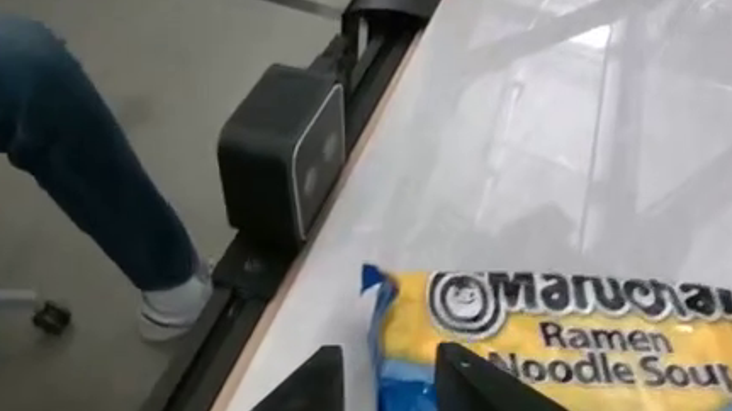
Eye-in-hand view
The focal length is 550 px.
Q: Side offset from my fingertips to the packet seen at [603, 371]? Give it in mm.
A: Right by 58 millimetres
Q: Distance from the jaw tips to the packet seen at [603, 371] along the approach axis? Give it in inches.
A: Roughly 1.0 inches
